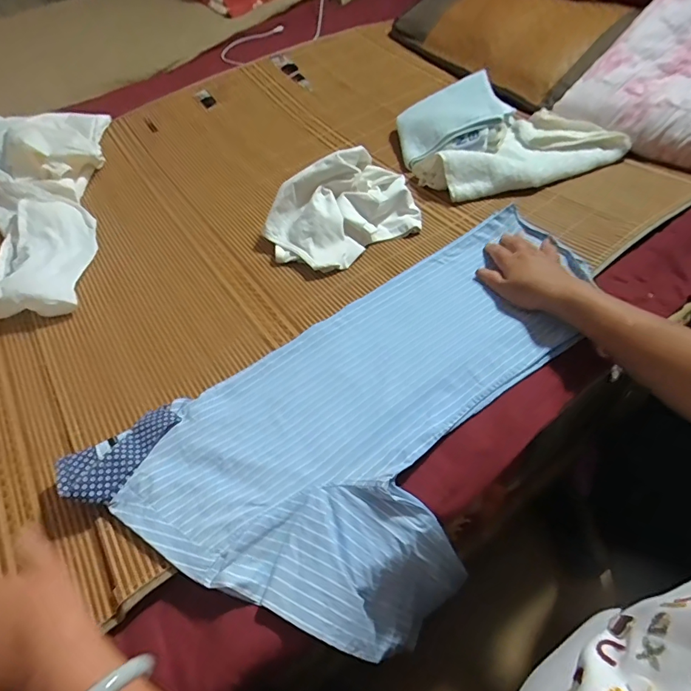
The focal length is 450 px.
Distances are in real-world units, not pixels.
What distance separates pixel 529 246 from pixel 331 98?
642 mm

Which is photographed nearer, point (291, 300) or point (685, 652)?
point (685, 652)

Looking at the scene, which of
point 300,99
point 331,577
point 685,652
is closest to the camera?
point 685,652

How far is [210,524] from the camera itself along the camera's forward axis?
442mm

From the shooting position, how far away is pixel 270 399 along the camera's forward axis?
0.541 m

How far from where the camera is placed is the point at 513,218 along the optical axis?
2.312 feet

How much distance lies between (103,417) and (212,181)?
541 millimetres

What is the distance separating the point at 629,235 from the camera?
0.651 meters

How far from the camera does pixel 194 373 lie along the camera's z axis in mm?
604

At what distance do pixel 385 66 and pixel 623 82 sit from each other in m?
0.598

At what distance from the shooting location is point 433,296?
63.3 cm

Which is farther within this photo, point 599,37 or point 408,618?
point 599,37

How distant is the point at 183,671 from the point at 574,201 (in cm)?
81.1

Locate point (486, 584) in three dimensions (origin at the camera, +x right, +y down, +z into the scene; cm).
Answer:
(25.0, 42.4, 79.0)

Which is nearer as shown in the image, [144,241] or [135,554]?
[135,554]

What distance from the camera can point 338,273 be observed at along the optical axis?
68.0 cm

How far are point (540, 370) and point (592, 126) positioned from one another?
1.741 ft

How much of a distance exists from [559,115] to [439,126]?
22.5 cm

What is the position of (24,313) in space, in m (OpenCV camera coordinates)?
(-0.490, -0.050, 0.680)

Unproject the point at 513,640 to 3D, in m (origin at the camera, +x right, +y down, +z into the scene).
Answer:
(0.288, 0.506, 0.764)

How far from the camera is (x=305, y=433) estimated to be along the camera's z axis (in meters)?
0.509

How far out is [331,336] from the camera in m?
0.592

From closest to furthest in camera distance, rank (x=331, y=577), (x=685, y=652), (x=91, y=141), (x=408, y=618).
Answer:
(x=685, y=652) < (x=331, y=577) < (x=408, y=618) < (x=91, y=141)
